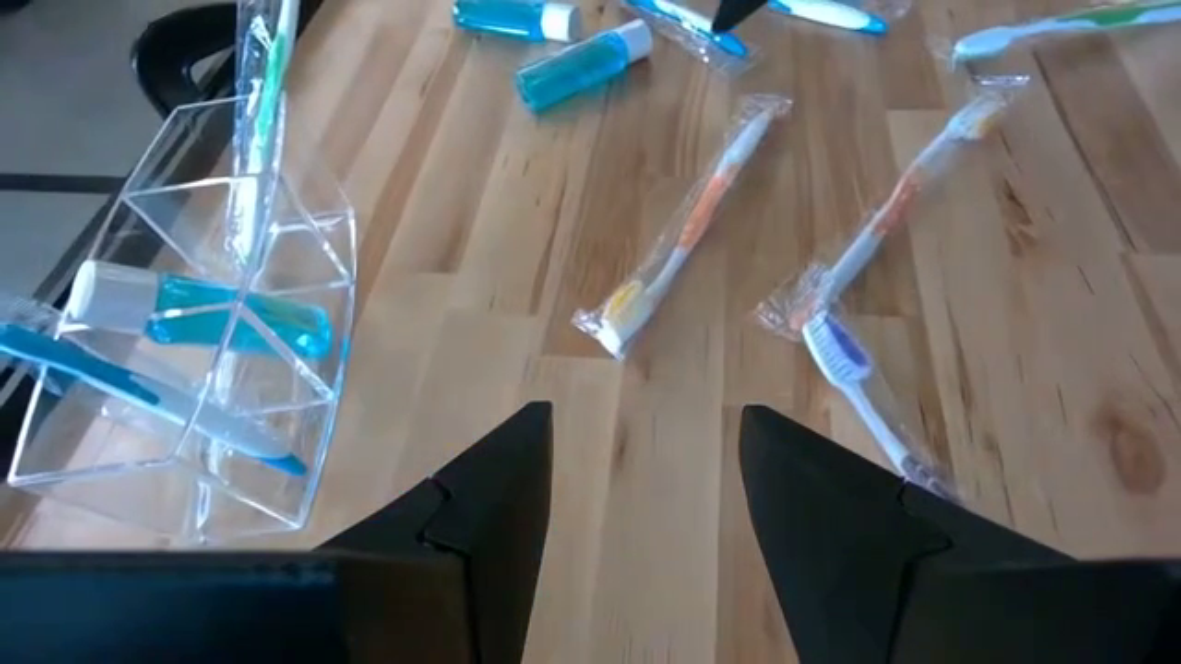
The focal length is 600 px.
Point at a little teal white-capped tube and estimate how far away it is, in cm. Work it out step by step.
Pixel: (587, 63)
Endpoints: (521, 94), (650, 34)
Apparent size = √((650 − 521)² + (94 − 34)²) = 142 px
Real size ≈ 9.2 cm
Depth = focal length × real size ÷ apparent size = 600 × 9.2 ÷ 142 = 38.9 cm
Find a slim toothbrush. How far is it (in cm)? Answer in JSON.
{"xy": [633, 301], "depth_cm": 27.1}
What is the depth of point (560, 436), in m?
0.254
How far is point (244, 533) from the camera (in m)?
0.245
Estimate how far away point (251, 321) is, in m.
0.242
